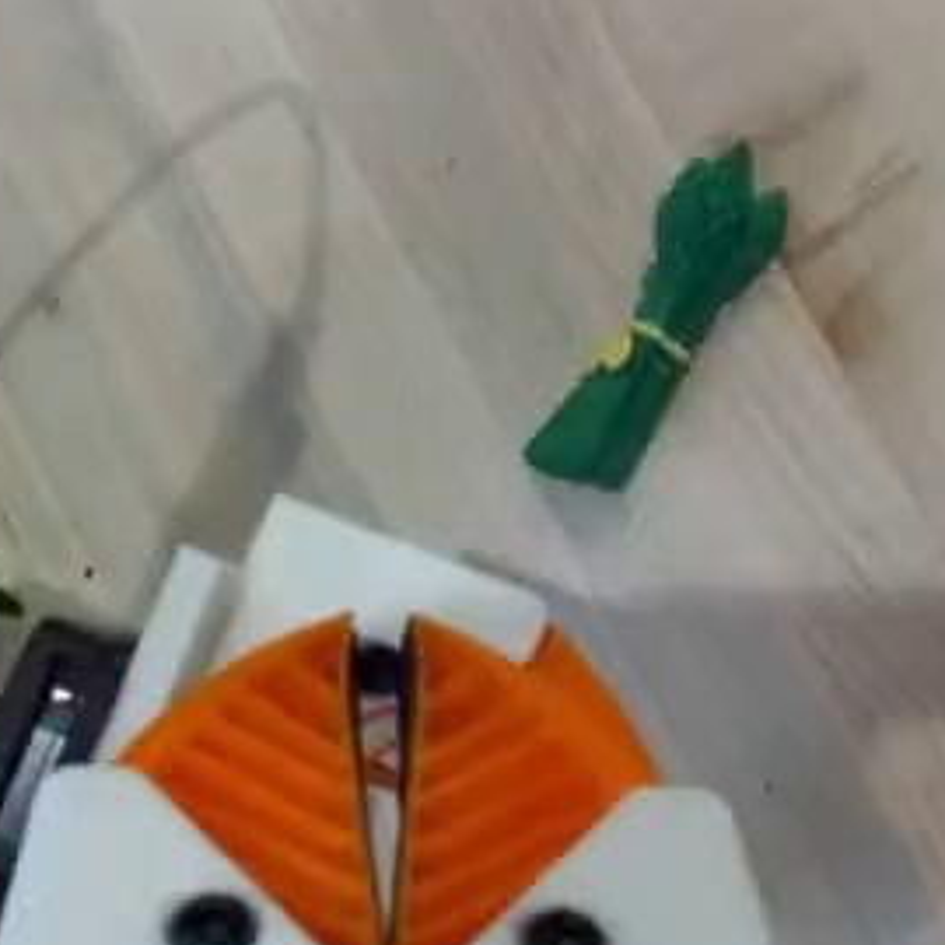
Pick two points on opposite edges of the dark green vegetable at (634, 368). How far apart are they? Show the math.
Actual size ≈ 9.7 cm
Opposite edges: (567, 481), (754, 169)
Apparent size = √((754 − 567)² + (481 − 169)²) = 364 px
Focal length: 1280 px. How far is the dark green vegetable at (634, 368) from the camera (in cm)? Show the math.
Distance from the camera = focal length × actual size / apparent size = 1280 × 9.7 / 364 = 34.1 cm
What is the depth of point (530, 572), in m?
0.385
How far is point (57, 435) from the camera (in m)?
0.422
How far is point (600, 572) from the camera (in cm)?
37.9
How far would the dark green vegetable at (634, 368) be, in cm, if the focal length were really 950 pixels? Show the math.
Distance from the camera = focal length × actual size / apparent size = 950 × 9.7 / 364 = 25.3 cm
